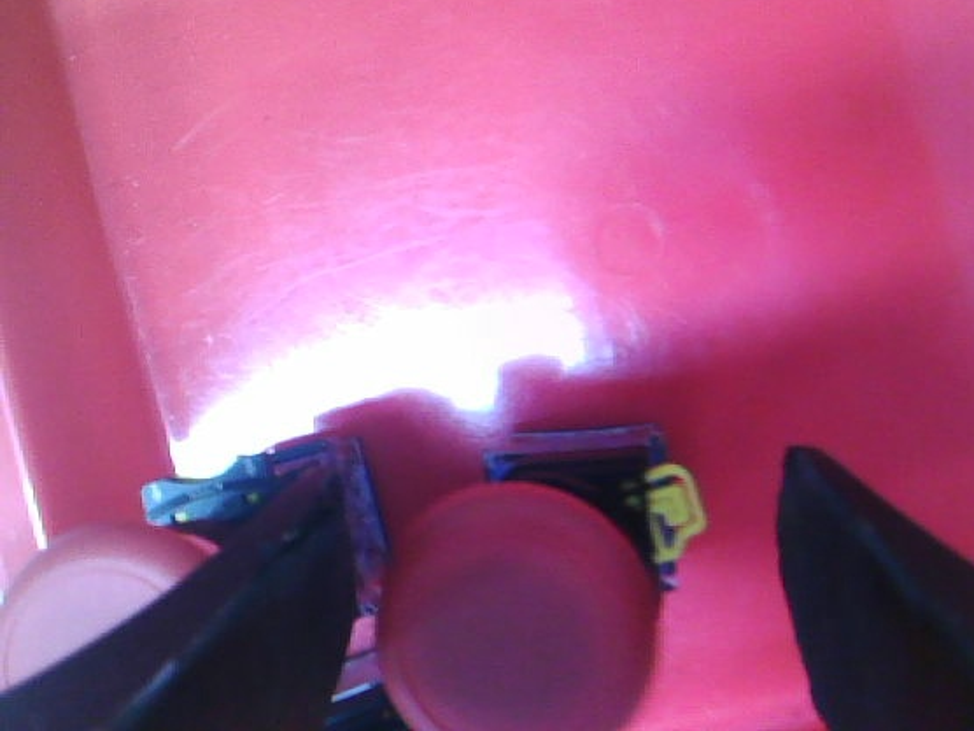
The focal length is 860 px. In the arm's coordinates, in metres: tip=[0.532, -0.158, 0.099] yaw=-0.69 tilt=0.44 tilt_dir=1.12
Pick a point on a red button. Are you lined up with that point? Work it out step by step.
Red button: at (515, 605)
Going straight down, the gripper lands at: (577, 526)
Offset right in the picture ≈ -0.007 m
Offset up in the picture ≈ -0.009 m
Picture right, in the arm's axes = (cos(yaw), sin(yaw)) = (cos(-0.69), sin(-0.69)) = (0.771, -0.637)
Picture up, in the arm's axes = (-sin(yaw), cos(yaw)) = (0.637, 0.771)
Move = offset right × picture right + offset up × picture up = -0.007 × (0.771, -0.637) + (-0.009) × (0.637, 0.771) = (-0.011, -0.002) m
Goal = tip + move = (0.532, -0.158) + (-0.011, -0.002) = (0.521, -0.160) m
Distance to move = √((-0.011)² + (-0.002)²) = 0.011 m
Lined up (within 0.02 m)? 0.011 < 0.02, so yes
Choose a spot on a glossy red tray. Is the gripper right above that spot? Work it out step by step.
Glossy red tray: at (528, 155)
Going straight down, the gripper lands at: (577, 526)
Offset right in the picture ≈ -0.016 m
Offset up in the picture ≈ 0.067 m
Picture right, in the arm's axes = (cos(yaw), sin(yaw)) = (cos(-0.69), sin(-0.69)) = (0.771, -0.637)
Picture up, in the arm's axes = (-sin(yaw), cos(yaw)) = (0.637, 0.771)
Move = offset right × picture right + offset up × picture up = -0.016 × (0.771, -0.637) + 0.067 × (0.637, 0.771) = (0.030, 0.062) m
Goal = tip + move = (0.532, -0.158) + (0.030, 0.062) = (0.562, -0.096) m
Distance to move = √(0.030² + 0.062²) = 0.069 m
Lined up (within 0.02 m)? 0.069 ≥ 0.02, so no
